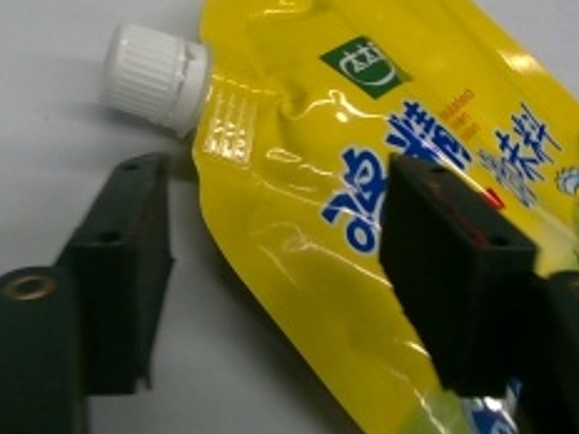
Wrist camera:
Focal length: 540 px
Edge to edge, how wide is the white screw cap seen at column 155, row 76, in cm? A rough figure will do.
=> 2 cm
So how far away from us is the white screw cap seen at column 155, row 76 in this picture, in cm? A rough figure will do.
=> 11 cm
